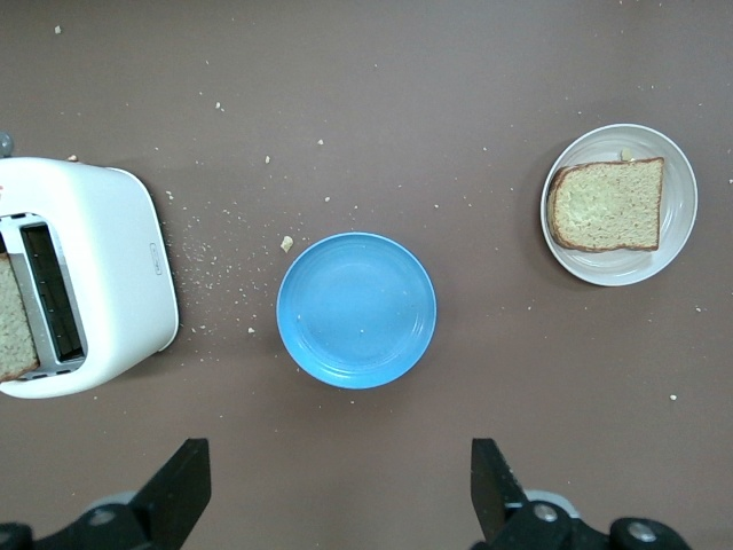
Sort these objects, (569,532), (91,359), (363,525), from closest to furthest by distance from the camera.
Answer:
1. (569,532)
2. (91,359)
3. (363,525)

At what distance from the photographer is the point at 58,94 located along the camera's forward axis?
0.528 meters

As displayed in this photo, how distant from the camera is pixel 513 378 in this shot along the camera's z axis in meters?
0.593

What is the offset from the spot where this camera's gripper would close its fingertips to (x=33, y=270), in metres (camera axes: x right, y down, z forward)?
(-0.298, -0.071, 0.238)

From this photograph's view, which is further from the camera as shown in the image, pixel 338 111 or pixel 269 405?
pixel 269 405

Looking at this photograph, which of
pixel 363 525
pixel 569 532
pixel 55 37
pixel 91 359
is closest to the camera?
pixel 569 532

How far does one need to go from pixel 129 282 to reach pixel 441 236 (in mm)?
360

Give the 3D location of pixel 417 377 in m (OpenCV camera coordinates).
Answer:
(0.062, 0.129, 0.589)

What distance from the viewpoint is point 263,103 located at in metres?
0.537

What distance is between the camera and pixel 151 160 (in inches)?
21.33

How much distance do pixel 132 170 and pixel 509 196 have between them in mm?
470

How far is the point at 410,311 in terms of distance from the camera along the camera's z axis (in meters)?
0.566

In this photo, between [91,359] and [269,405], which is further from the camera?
[269,405]

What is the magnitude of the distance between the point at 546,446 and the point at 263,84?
60.0cm

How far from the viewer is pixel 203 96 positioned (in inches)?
21.02

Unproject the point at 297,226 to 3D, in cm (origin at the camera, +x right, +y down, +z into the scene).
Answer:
(-9.2, -6.8, 55.8)

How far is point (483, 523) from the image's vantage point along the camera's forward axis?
132 mm

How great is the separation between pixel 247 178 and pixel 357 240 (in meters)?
0.156

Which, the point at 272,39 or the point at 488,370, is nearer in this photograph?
the point at 272,39

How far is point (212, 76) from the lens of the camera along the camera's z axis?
20.91 inches

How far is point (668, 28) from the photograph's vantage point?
0.539 metres

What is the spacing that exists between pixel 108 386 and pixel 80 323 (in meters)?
0.216

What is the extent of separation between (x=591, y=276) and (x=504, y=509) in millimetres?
516

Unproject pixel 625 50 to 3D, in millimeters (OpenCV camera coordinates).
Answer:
(315, -282, 541)

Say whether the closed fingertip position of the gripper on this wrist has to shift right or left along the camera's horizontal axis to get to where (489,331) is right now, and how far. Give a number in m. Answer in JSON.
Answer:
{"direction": "right", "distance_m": 0.167}

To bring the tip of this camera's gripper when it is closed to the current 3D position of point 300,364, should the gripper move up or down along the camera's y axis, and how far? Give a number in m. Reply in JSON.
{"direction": "down", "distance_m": 0.044}

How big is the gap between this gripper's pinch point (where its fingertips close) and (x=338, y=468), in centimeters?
48.0
